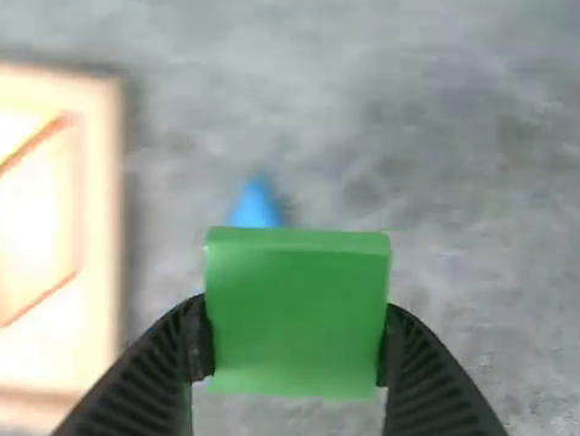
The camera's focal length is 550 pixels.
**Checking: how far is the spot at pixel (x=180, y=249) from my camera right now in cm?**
About 18.1 cm.

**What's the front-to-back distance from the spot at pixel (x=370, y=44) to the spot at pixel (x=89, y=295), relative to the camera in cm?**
About 2.9 cm.

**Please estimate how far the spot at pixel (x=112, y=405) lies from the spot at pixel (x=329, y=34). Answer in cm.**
About 11.2 cm.

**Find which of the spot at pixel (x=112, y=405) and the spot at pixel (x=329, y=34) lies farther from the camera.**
The spot at pixel (x=329, y=34).

